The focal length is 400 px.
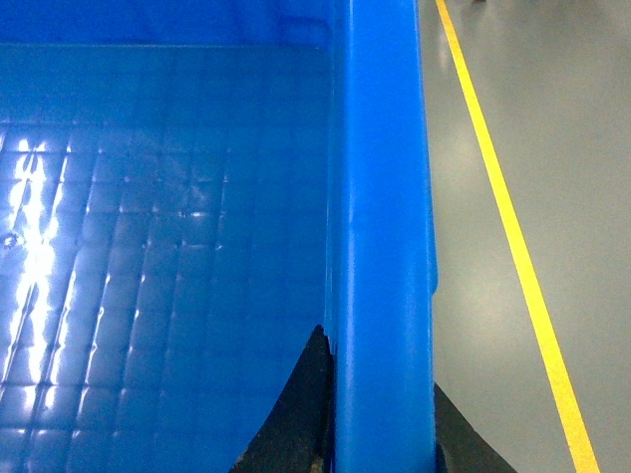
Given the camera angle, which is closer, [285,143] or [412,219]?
[412,219]

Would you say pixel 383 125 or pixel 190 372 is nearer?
pixel 383 125

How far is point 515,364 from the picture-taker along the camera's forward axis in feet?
3.65

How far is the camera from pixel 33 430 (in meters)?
0.21

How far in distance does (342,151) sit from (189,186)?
0.644 feet

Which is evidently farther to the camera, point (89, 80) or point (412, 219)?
point (89, 80)

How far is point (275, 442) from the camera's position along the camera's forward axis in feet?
0.20

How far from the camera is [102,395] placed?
220 millimetres

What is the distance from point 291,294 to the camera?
23.0 cm

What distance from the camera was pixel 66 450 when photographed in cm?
21.0

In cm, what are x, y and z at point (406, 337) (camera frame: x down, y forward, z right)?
(1.7, 6.7, 1.5)

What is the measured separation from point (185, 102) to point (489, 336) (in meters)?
1.11

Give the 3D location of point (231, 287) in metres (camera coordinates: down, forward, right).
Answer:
(0.029, 0.227, -0.047)

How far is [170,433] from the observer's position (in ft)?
0.69

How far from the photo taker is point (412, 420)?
0.06 metres

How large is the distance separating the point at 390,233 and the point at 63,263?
0.24m

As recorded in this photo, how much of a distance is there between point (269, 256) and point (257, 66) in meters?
0.14

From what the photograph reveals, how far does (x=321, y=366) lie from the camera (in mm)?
74

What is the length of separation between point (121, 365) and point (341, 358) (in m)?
0.20

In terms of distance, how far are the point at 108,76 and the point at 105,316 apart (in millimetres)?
166

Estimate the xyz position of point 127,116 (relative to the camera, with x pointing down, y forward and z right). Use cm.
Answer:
(-8.1, 27.1, -12.7)
